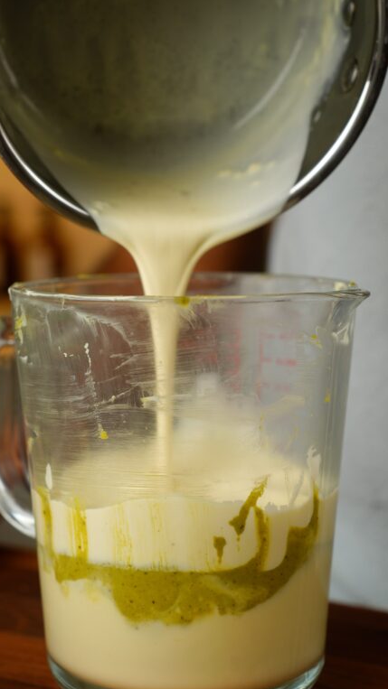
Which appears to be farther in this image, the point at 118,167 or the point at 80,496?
the point at 118,167

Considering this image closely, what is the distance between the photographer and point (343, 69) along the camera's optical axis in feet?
1.88

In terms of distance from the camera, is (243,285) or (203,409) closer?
(203,409)

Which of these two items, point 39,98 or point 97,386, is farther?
point 39,98

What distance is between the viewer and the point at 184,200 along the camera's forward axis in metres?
0.60

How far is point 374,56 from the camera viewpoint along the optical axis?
21.4 inches

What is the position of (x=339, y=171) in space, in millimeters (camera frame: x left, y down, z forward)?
(-112, -134, 747)

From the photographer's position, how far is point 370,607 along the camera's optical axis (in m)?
0.72

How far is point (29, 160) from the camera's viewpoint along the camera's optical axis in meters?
0.58

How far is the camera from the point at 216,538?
479 mm

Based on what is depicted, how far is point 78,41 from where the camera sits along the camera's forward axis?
581mm

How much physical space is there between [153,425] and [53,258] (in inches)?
74.0

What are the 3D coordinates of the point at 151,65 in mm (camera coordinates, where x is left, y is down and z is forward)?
(26, -171, 587)

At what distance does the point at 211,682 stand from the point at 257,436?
13 centimetres

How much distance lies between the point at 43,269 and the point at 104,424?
185cm

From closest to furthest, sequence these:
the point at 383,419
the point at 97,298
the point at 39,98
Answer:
the point at 97,298 → the point at 39,98 → the point at 383,419

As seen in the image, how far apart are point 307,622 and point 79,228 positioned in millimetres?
1823

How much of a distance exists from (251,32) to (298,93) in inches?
1.8

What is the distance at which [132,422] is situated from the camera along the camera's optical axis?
48 cm

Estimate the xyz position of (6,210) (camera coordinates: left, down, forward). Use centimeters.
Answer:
(47, -33, 239)

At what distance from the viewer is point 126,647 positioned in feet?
1.64

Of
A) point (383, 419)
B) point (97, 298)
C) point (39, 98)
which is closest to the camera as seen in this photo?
point (97, 298)

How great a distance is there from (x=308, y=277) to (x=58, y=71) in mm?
199
